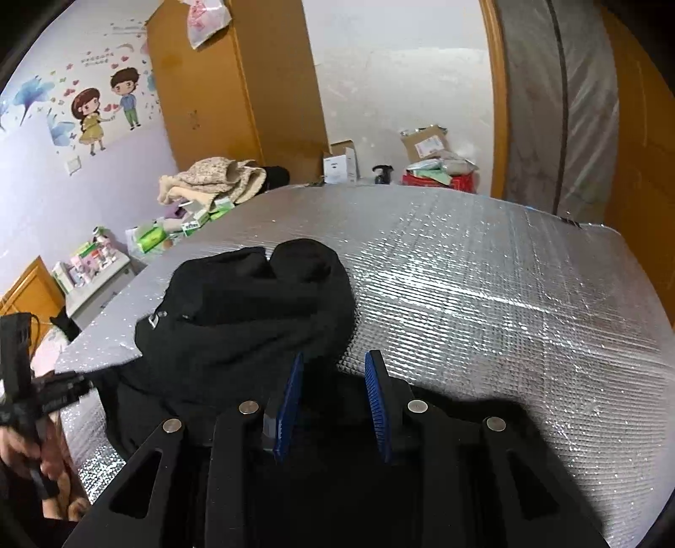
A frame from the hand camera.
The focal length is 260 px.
Q1. How far is pixel column 462, row 219 from me, looking through this camera? Measure in cm.
A1. 37.2

Q2. What's the z-distance of pixel column 434, row 346 from the camera? Measure in cm.
A2. 21.1

Q3. I need to know which is nearer the camera, pixel column 374, row 361 or pixel column 541, row 254.
A3. pixel column 374, row 361

Q4. need distance pixel column 451, row 216 to pixel column 541, row 254
Measure in cm.
A4. 16.2

Q5. Which has more distance from the camera: pixel column 395, row 352 or pixel column 475, row 435?
A5. pixel column 395, row 352

Q6. what depth is pixel column 451, row 216 at
Measure in cm.
A6. 38.6

